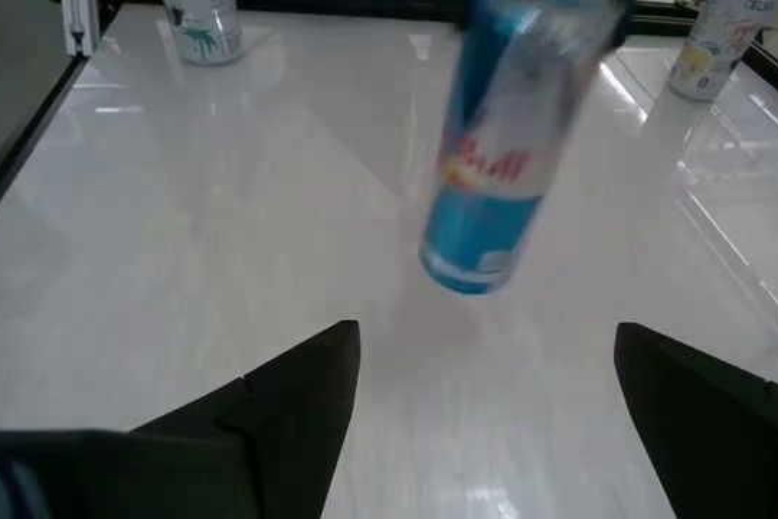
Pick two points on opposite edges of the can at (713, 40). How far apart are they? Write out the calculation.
Real size ≈ 5.7 cm
Edge pixels: (692, 30), (742, 55)
Apparent size = √((742 - 692)² + (55 - 30)²) = 56 px
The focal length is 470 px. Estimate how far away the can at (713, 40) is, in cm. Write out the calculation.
Depth = focal length · real size / apparent size = 470 · 5.7 / 56 = 47.8 cm
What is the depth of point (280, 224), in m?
0.310
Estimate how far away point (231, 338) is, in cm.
25.2
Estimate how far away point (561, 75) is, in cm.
15.5
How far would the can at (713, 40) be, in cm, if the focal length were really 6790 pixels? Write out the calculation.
Depth = focal length · real size / apparent size = 6790 · 5.7 / 56 = 691.1 cm
